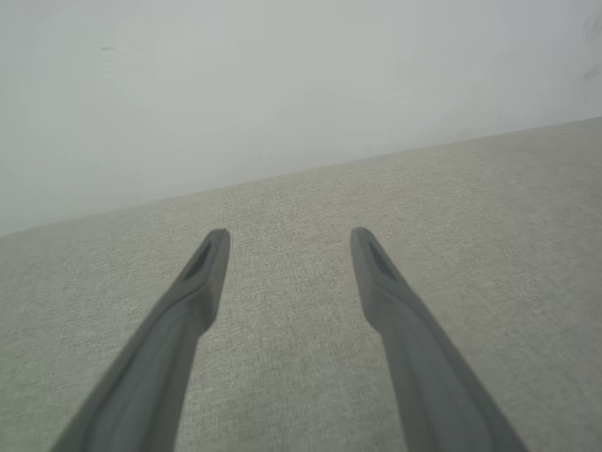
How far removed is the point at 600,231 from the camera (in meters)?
0.22

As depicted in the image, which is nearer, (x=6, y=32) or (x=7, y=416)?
(x=7, y=416)

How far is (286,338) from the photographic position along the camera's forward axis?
178 millimetres

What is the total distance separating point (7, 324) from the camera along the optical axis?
21.2cm

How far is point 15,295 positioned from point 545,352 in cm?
36.6

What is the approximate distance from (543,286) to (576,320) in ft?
0.08

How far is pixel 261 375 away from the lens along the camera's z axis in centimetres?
16.2

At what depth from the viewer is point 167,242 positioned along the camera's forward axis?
0.27 metres

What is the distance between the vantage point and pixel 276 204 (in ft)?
1.00

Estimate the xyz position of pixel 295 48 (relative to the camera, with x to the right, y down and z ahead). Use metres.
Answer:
(-0.007, -0.265, 0.443)

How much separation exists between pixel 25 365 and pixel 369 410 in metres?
0.20

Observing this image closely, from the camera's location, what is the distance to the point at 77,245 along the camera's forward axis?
29.3cm

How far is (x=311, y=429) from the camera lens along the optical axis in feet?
0.46

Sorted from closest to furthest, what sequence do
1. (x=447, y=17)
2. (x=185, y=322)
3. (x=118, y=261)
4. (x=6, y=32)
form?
(x=185, y=322)
(x=118, y=261)
(x=6, y=32)
(x=447, y=17)

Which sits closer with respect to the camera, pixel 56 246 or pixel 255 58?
pixel 56 246

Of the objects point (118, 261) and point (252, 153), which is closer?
point (118, 261)

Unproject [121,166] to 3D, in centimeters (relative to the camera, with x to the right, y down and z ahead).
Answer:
(-28.9, -9.7, 48.5)

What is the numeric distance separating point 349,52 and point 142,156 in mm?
366

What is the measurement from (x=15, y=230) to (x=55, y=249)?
0.33m

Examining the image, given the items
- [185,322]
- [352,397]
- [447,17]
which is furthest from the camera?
[447,17]

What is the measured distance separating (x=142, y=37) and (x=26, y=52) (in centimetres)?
15.3

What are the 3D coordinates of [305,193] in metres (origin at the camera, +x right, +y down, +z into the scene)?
(0.005, -0.035, 0.320)

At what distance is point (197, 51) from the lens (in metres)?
0.42
